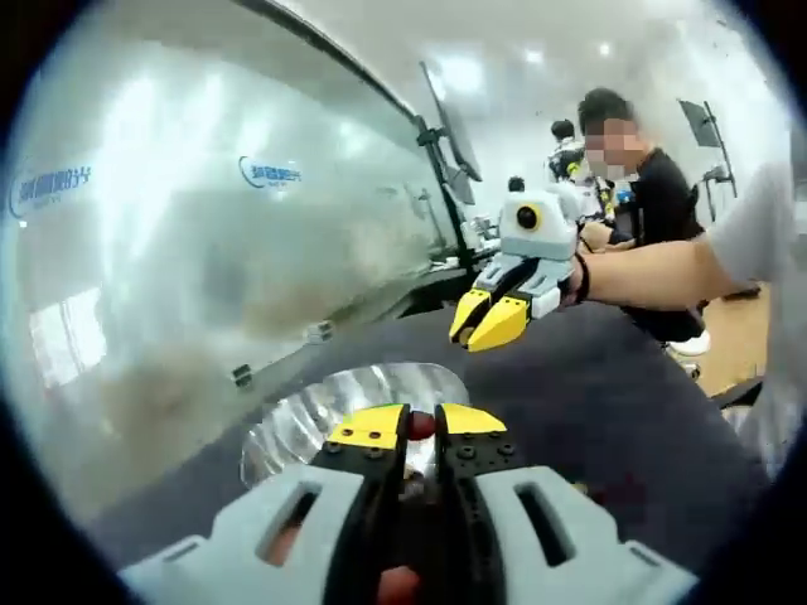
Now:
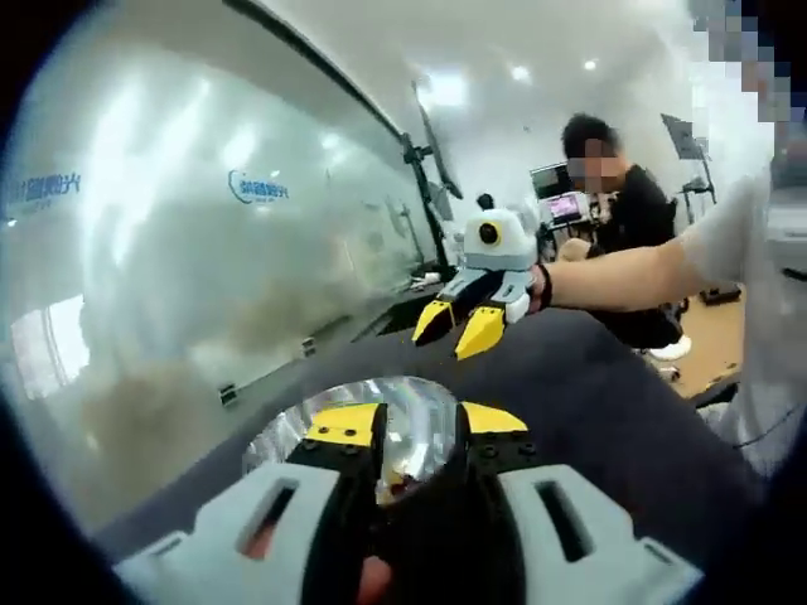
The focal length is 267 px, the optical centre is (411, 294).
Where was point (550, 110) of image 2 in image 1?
[563, 94]
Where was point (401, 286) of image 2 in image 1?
[421, 270]
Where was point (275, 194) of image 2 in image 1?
[288, 178]
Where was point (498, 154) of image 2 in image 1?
[516, 137]
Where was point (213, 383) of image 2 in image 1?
[230, 367]
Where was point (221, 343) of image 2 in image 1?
[237, 328]
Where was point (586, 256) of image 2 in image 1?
[608, 242]
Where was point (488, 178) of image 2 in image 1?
[504, 161]
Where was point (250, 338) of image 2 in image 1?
[266, 322]
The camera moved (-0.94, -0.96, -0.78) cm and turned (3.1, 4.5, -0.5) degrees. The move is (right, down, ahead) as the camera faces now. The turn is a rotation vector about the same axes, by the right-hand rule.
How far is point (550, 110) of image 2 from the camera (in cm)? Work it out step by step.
Match in image 1: (563, 94)
Lens distortion: too large to triangulate
Depth by eye ~ 269.4 cm
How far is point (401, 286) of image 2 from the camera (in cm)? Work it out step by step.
Match in image 1: (421, 270)
Lens distortion: small
Without the rotation = (421, 270) rotated by (-3.1, -4.5, 0.5) degrees = (400, 285)
Parallax in x = 400 - 401 = -1 px, too small to triangulate
Depth by eye ~ 183.2 cm
